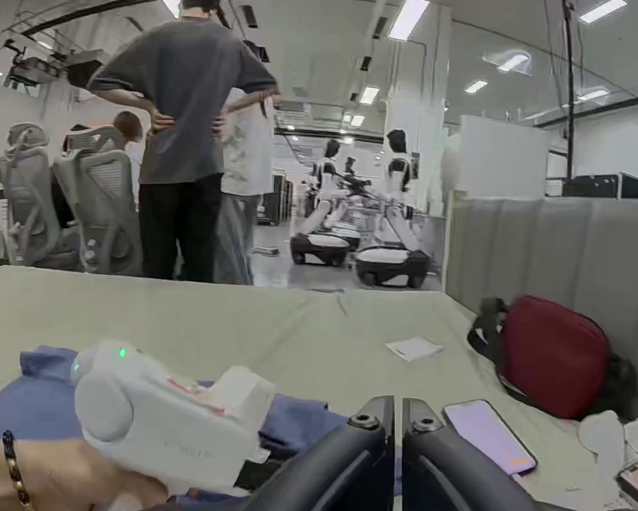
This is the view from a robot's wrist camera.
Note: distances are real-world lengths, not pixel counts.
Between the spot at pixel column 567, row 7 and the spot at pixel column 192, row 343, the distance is 1811 mm.
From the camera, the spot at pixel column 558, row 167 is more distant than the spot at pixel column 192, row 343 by 4989 mm.
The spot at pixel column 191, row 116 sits 1069 mm from the camera.
